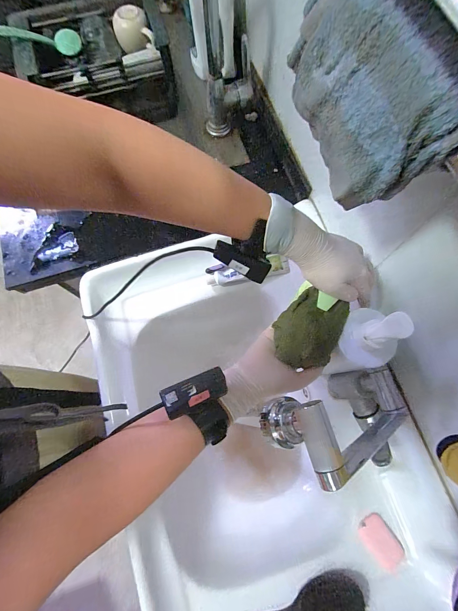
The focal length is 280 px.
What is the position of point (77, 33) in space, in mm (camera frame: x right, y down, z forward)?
(-386, -685, 756)

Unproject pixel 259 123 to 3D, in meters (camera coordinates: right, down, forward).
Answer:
(0.067, -0.401, 0.642)

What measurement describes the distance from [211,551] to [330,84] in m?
0.664

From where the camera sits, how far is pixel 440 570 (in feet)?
1.222

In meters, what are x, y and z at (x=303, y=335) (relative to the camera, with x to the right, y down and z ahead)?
(0.092, 0.040, 0.335)

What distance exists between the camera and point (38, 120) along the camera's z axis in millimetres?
198

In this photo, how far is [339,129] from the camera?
0.780 feet

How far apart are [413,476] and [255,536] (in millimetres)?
288

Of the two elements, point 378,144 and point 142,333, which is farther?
point 142,333

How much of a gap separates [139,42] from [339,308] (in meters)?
0.929

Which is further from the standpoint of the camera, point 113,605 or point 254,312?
point 113,605

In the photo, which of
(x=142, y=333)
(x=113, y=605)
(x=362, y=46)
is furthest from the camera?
(x=113, y=605)

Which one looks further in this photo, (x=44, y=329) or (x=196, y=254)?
(x=44, y=329)

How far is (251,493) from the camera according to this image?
532 mm

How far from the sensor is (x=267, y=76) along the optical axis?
0.580 m

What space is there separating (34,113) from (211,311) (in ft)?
1.326

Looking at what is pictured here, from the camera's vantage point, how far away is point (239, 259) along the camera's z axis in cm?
32.6

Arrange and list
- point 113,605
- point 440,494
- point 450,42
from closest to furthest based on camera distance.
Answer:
point 450,42 < point 440,494 < point 113,605

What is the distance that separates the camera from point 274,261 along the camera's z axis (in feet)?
1.867

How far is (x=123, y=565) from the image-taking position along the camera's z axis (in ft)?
3.429

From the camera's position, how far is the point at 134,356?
0.541 metres

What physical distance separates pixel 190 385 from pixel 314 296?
0.188 meters

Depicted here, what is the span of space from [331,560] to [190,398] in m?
0.389
